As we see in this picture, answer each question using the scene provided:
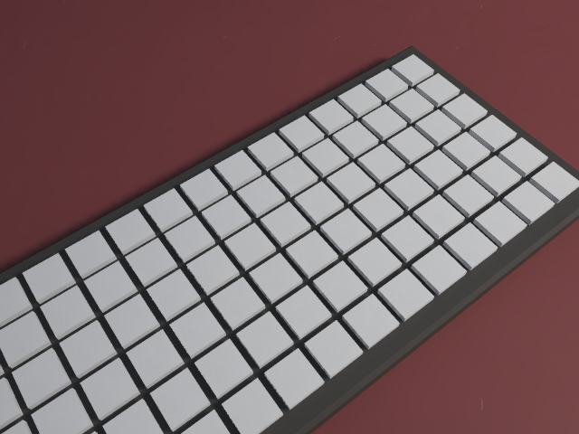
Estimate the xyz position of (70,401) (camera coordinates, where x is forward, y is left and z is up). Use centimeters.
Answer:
(19.4, 8.0, -6.7)

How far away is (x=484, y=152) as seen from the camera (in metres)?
0.257

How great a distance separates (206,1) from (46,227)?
18.5 centimetres

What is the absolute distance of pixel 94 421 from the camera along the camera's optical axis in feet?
0.635

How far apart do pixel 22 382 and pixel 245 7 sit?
0.257 metres

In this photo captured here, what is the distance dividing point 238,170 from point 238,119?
51 millimetres

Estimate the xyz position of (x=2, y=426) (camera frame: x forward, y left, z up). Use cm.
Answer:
(19.1, 10.3, -7.5)

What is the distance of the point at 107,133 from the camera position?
0.288 metres

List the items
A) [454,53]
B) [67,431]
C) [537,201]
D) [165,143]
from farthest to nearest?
[454,53] > [165,143] > [537,201] > [67,431]

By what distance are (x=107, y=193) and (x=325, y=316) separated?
12.9cm

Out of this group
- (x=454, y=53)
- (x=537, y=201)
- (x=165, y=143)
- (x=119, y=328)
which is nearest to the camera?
(x=119, y=328)

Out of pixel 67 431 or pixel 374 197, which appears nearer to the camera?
pixel 67 431

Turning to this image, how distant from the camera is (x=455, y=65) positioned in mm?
315

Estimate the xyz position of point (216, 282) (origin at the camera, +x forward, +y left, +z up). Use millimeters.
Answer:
(220, 30, -27)

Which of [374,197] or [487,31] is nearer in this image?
[374,197]

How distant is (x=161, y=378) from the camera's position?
0.201 m

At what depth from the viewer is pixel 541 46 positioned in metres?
0.323

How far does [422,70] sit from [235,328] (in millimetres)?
172

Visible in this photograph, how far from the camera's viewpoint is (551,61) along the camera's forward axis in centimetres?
31.6

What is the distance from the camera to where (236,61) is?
0.318 meters

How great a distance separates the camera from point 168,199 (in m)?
0.243

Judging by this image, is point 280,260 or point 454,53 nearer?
point 280,260

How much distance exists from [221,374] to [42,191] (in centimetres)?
13.9
